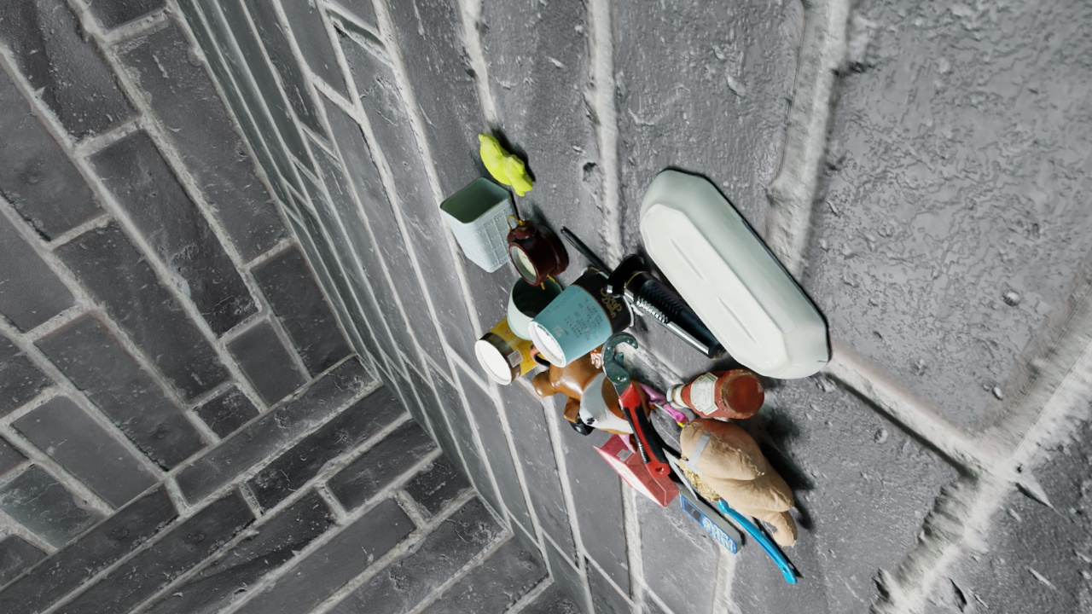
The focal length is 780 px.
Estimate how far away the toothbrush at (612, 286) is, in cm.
106.8
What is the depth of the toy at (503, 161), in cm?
110.8
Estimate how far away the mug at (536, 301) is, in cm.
127.1
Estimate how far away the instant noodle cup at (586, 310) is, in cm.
110.0
